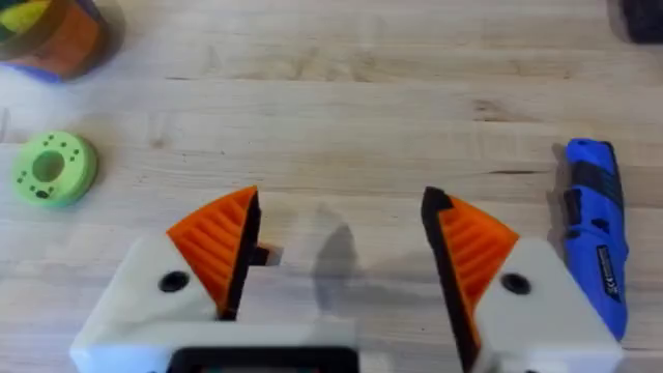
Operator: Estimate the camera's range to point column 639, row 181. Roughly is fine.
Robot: 400 mm.
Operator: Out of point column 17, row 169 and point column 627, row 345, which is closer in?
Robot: Point column 627, row 345.
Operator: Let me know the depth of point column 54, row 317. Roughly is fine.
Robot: 405 mm.
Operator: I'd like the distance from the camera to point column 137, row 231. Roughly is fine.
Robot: 422 mm.
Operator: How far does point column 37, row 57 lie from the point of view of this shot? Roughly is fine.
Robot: 407 mm.
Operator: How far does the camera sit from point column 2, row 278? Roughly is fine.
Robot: 419 mm.
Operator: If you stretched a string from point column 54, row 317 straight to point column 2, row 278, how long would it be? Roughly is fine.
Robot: 79 mm.
